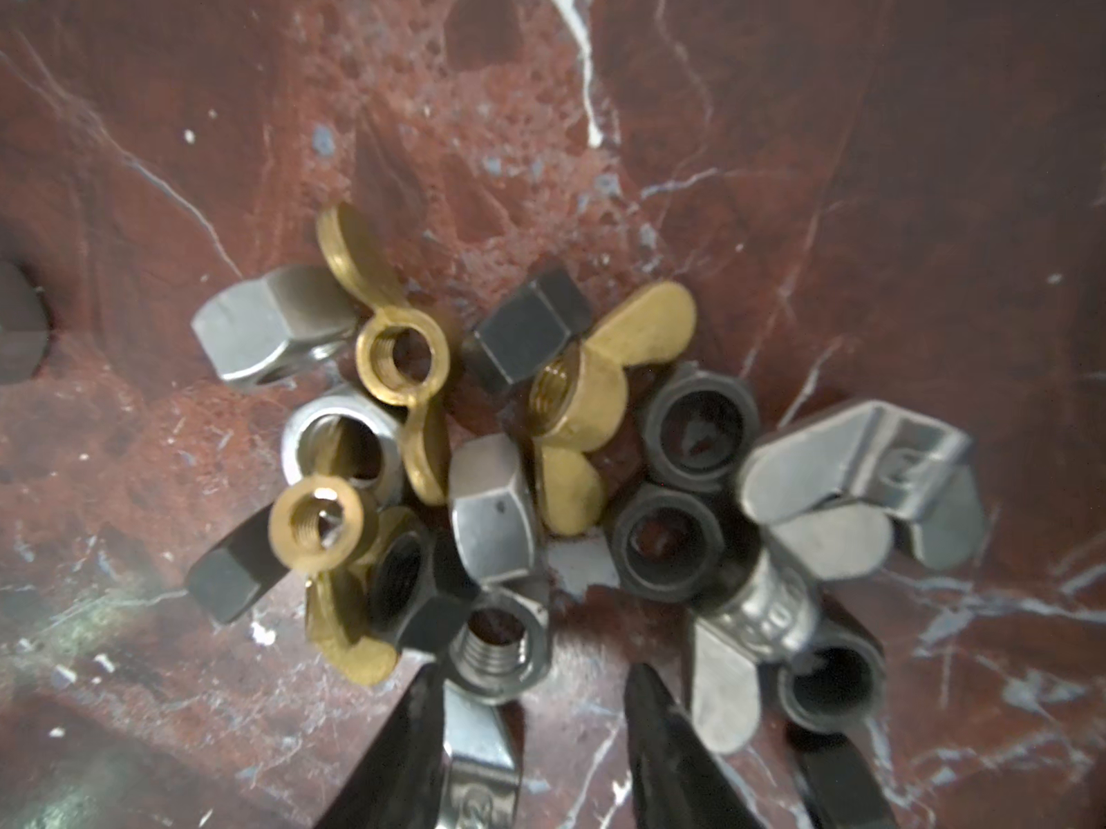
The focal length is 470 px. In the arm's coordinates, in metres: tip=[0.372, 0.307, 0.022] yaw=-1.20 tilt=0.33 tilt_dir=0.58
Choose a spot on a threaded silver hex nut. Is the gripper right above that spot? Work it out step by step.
Threaded silver hex nut: at (498, 646)
Where the gripper would land: (538, 679)
Offset right in the picture ≈ -0.009 m
Offset up in the picture ≈ 0.001 m
Picture right, in the arm's axes = (cos(yaw), sin(yaw)) = (cos(-1.20), sin(-1.20)) = (0.362, -0.932)
Picture up, in the arm's axes = (-sin(yaw), cos(yaw)) = (0.932, 0.362)
Move = offset right × picture right + offset up × picture up = -0.009 × (0.362, -0.932) + 0.001 × (0.932, 0.362) = (-0.002, 0.009) m
Goal = tip + move = (0.372, 0.307) + (-0.002, 0.009) = (0.370, 0.316) m
Length of the move = √((-0.002)² + 0.009²) = 0.009 m
Lined up (within 0.02 m)? 0.009 < 0.02, so yes
